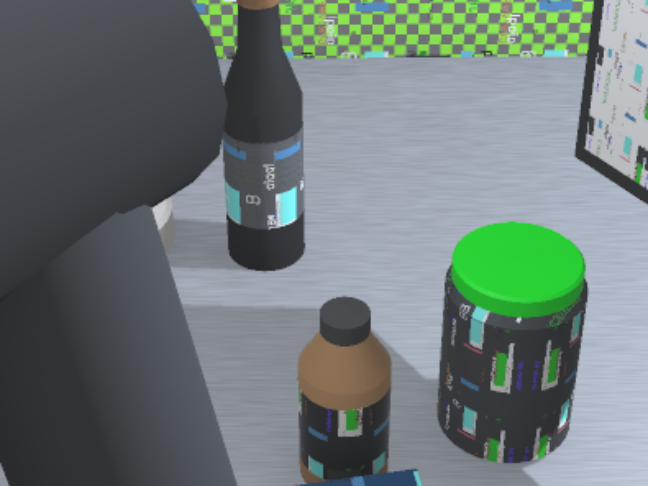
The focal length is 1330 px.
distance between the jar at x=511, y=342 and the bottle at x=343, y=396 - 4.1 in
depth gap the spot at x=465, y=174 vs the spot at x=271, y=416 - 9.3 in
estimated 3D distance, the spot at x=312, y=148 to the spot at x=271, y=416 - 13.2 in
